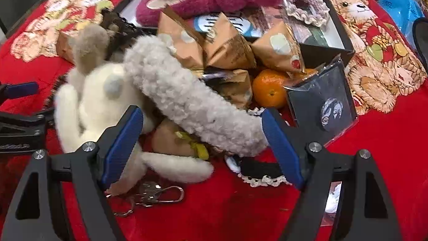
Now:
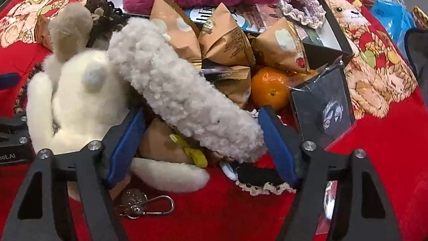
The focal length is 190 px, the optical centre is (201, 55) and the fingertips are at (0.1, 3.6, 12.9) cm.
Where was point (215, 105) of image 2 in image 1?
[211, 107]
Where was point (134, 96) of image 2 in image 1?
[147, 101]
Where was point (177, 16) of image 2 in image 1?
[181, 29]
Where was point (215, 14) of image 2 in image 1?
[217, 24]
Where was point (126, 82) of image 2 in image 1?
[139, 90]
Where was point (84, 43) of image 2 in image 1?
[102, 57]
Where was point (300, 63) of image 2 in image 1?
[295, 65]
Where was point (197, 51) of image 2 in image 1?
[199, 60]
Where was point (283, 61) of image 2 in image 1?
[279, 64]
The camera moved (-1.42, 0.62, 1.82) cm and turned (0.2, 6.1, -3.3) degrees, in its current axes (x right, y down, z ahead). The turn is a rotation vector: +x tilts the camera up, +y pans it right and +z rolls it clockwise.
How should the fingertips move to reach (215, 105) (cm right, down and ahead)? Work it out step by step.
In image 1: (211, 107)
Lens distortion: small
With the camera's turn undone = (211, 107) rotated by (-0.2, -6.1, 3.3) degrees = (188, 108)
Shift in x = 188 - 215 = -27 px
Pixels from centre = 188 - 201 = -13 px
Depth = (focal length × move right - pixels from centre × move ahead) / shift = (190 × (-1.42) - (-13) × 1.82) / (-27) = (-269.8 - (-23.66)) / (-27) = -246.14 / (-27) = 9.1 cm
Right of the camera = (x - centre x) × depth / focal length = (215 - 201) × 9.1 / 190 = 0.7 cm
Down from the camera = (y - centre y) × depth / focal length = (105 - 55) × 9.1 / 190 = 2.4 cm
Offset = (right, down, depth) - fingertips = (0.7, 2.4, 9.1) - (0.1, 3.6, 12.9) = (0.6, -1.2, -3.8) cm
Between the fingers? no
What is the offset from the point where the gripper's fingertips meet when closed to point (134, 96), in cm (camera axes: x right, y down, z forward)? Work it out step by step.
In image 1: (147, 101)
Lens distortion: small
With the camera's turn undone = (147, 101) rotated by (-0.2, -6.1, 3.3) degrees = (122, 100)
Shift in x = 122 - 134 = -12 px
Pixels from centre = 122 - 201 = -79 px
Depth = (focal length × move right - pixels from centre × move ahead) / shift = (190 × (-1.42) - (-79) × 1.82) / (-12) = (-269.8 - (-143.78)) / (-12) = -126.02 / (-12) = 10.5 cm
Right of the camera ≈ -3.9 cm
Down from the camera ≈ 2.4 cm
Offset = (right, down, depth) - fingertips = (-3.9, 2.4, 10.5) - (0.1, 3.6, 12.9) = (-4.0, -1.2, -2.4) cm
Between the fingers? no
